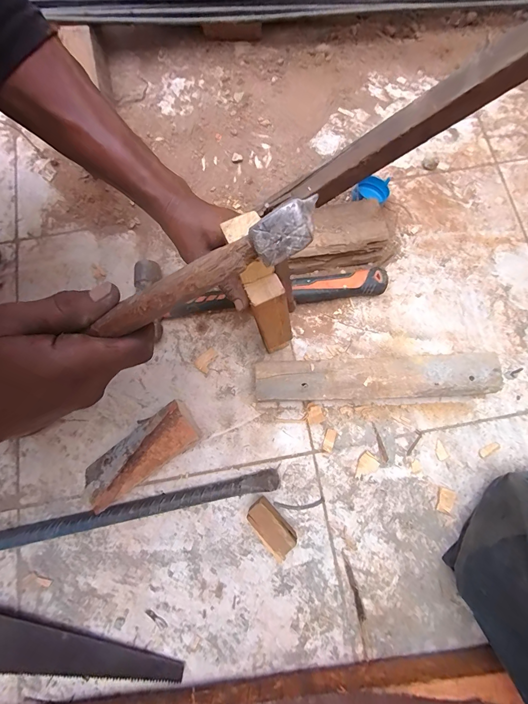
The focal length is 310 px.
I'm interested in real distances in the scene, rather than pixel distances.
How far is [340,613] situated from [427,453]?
8.95 inches

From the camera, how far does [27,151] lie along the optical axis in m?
0.532

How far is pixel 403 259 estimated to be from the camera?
1.605ft

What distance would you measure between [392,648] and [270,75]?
0.881 m

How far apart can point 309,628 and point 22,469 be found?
0.425 metres

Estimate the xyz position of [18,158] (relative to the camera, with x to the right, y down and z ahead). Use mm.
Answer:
(-415, -327, 531)

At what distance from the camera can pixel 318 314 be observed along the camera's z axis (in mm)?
472

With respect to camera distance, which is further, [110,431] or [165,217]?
[110,431]

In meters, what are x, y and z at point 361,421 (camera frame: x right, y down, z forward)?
(0.136, 0.097, 0.437)

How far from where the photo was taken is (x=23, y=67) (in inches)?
10.12

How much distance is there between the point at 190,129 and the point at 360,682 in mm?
810

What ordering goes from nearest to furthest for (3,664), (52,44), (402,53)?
(52,44)
(3,664)
(402,53)

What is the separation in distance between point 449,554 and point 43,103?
63.9 centimetres

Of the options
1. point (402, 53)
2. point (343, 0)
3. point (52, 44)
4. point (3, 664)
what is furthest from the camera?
point (402, 53)

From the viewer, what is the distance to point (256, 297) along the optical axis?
0.299 metres

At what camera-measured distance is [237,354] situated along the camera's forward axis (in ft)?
1.510

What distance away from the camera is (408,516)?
409 mm

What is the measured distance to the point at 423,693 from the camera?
0.333 metres

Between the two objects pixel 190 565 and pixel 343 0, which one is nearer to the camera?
pixel 190 565

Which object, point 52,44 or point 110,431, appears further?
point 110,431

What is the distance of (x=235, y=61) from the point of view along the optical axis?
57.0 centimetres

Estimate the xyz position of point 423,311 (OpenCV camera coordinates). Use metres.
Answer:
(0.239, -0.060, 0.471)

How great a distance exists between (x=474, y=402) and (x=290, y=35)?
71.4 cm
